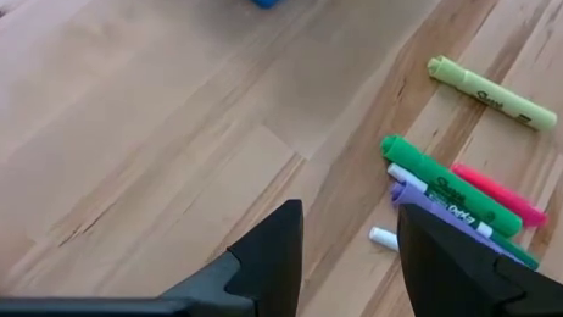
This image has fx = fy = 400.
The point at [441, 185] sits 0.276 meters from the camera.
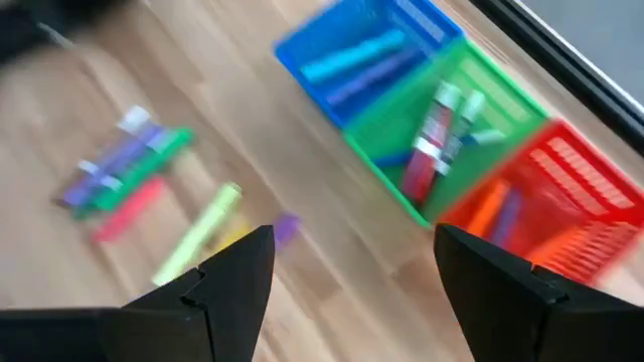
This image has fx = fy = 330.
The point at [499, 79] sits 0.302 meters from the camera.
